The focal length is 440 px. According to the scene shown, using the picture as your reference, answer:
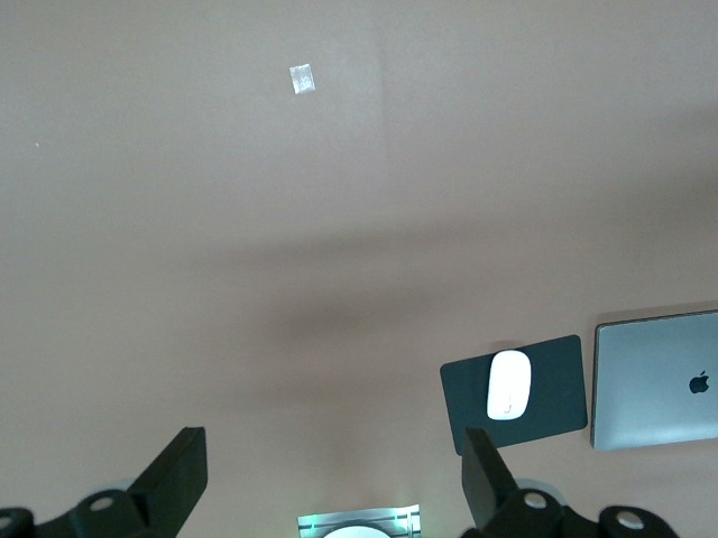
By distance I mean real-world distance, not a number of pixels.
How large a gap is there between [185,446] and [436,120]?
0.489m

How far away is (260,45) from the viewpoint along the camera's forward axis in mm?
501

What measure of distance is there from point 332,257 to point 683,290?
498 mm

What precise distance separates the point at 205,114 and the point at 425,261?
331 millimetres

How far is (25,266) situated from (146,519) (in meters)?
0.601

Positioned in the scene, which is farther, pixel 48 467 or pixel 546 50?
pixel 48 467

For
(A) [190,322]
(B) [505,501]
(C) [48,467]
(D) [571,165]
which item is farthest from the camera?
(C) [48,467]

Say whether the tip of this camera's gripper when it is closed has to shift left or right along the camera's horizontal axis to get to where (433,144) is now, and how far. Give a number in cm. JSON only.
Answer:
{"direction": "right", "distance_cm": 9.9}

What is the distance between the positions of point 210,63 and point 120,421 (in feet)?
1.686

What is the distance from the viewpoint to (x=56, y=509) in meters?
0.674

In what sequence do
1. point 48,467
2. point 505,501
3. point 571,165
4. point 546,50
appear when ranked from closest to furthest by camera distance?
point 505,501 → point 546,50 → point 571,165 → point 48,467

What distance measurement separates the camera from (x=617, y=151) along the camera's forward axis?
0.552 metres

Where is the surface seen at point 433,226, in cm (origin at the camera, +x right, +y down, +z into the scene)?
(9.3, -6.2, 57.1)

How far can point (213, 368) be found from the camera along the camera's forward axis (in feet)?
2.019

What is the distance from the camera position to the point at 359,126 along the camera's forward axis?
1.744 feet

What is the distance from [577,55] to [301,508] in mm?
751

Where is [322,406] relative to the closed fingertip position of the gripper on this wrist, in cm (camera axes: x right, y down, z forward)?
(-4.9, 13.3, 47.5)

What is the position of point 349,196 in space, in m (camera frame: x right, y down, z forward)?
(-0.017, -0.098, 0.555)

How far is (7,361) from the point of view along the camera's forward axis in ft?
1.970

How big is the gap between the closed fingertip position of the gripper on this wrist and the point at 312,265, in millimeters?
425

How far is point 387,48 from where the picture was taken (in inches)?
19.99

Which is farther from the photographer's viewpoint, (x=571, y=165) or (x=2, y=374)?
(x=2, y=374)

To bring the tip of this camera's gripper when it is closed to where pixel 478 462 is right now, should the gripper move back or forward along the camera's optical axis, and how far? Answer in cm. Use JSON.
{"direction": "back", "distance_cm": 3.8}

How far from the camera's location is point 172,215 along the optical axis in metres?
0.553

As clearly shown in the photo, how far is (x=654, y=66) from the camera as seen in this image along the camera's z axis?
524mm

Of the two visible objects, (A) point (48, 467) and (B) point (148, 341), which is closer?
(B) point (148, 341)

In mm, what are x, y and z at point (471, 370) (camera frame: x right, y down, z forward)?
(158, 140, 629)
